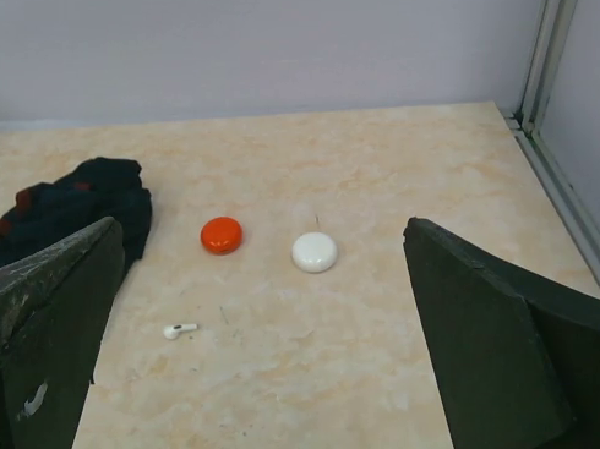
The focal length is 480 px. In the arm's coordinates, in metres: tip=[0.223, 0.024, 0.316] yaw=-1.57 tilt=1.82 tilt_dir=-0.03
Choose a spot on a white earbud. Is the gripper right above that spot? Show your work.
White earbud: at (172, 332)
Where the gripper would land: below the picture
Gap right in the picture ≈ -0.129 m
Gap up in the picture ≈ 0.173 m
Picture right, in the arm's axes = (cos(yaw), sin(yaw)) = (cos(-1.57), sin(-1.57)) = (0.001, -1.000)
Picture up, in the arm's axes = (-sin(yaw), cos(yaw)) = (1.000, 0.001)
Move = gap right × picture right + gap up × picture up = -0.129 × (0.001, -1.000) + 0.173 × (1.000, 0.001) = (0.173, 0.129) m
New position = tip + move = (0.223, 0.024) + (0.173, 0.129) = (0.396, 0.153) m
Distance to move = √(0.173² + 0.129²) = 0.216 m
Lined up (within 0.02 m)? 0.216 ≥ 0.02, so no
